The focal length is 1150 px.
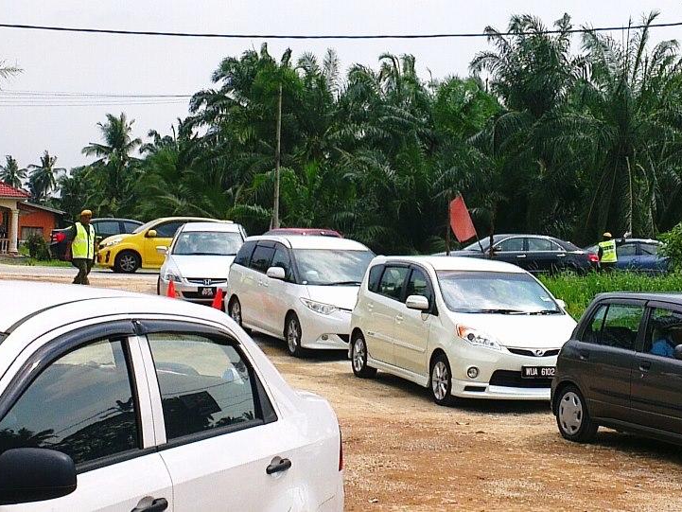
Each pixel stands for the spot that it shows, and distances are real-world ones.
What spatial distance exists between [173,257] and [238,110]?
32.5m

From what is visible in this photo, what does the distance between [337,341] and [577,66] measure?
2887 centimetres

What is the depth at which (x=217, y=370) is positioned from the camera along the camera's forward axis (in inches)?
181

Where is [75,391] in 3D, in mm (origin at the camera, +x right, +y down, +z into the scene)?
(-888, 452, 3874)

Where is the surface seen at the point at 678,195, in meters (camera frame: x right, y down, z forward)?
(12.76, -2.29, 43.27)

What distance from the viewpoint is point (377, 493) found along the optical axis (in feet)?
27.6

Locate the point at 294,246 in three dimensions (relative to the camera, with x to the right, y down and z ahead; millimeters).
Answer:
(-709, -145, 17679)

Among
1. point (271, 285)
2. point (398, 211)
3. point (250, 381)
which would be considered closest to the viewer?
point (250, 381)

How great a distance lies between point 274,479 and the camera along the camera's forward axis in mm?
4527

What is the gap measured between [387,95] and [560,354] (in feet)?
133

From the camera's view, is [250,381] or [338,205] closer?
[250,381]

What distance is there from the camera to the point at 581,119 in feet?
133

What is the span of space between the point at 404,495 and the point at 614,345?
3261 mm

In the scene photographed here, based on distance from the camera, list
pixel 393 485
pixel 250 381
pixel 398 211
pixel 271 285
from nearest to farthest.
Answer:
pixel 250 381 → pixel 393 485 → pixel 271 285 → pixel 398 211

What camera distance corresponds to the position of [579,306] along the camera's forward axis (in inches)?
801

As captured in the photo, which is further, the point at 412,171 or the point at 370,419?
the point at 412,171

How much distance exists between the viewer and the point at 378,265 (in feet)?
50.2

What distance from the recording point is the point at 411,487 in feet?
28.3

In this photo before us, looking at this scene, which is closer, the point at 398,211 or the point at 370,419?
the point at 370,419

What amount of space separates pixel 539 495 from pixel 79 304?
5326 mm

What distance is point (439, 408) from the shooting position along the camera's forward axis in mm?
13133

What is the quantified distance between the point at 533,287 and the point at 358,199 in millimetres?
29630

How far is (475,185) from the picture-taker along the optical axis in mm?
42299
